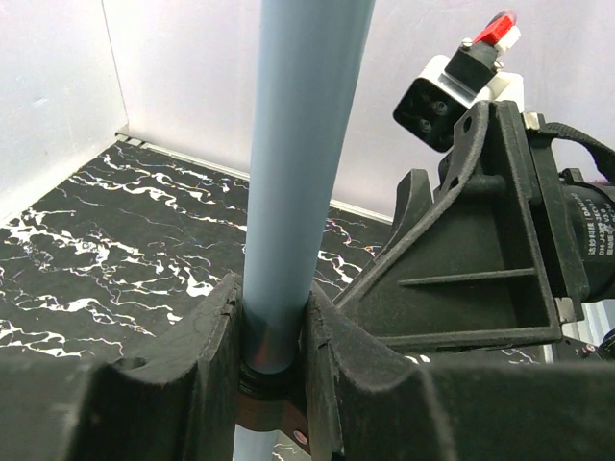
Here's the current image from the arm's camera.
**Question:** I wonder if the point at x=487, y=144 is further away from the camera than the point at x=370, y=308.
Options: Yes | No
**Answer:** Yes

**Question:** nearer the camera? the point at x=238, y=240 or the point at x=98, y=144
Options: the point at x=238, y=240 | the point at x=98, y=144
**Answer:** the point at x=238, y=240

**Question:** How much farther off is the point at x=543, y=321 than the point at x=333, y=85?
Options: 7.4 cm | 4.5 cm
**Answer:** 7.4 cm

